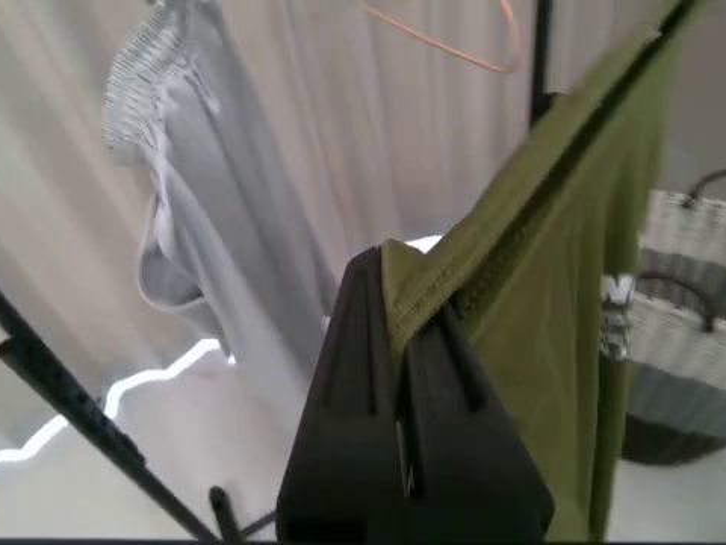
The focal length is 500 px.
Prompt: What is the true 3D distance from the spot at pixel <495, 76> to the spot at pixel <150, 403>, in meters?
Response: 1.34 m

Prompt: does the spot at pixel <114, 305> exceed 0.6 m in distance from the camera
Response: yes

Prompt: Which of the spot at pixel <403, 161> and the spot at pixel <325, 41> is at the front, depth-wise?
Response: the spot at pixel <325, 41>

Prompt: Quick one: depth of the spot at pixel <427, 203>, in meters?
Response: 1.54 m

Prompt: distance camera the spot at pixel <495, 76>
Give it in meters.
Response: 1.41 m

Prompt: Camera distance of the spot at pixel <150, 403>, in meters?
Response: 1.33 m

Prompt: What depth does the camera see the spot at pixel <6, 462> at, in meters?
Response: 1.25 m

